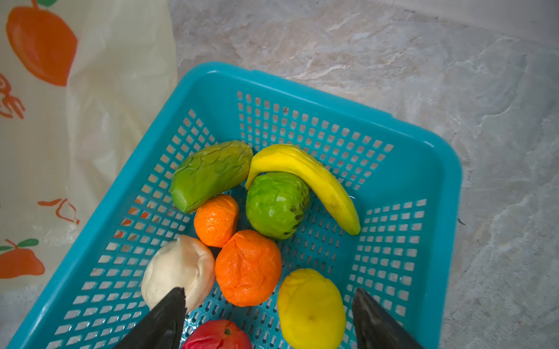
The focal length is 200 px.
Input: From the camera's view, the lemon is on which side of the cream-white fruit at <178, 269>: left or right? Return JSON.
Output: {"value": "right"}
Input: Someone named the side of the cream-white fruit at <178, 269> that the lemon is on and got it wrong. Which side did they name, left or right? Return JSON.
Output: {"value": "left"}
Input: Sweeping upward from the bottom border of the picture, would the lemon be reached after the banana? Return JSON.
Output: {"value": "no"}
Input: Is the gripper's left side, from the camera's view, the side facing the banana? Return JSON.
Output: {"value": "no"}
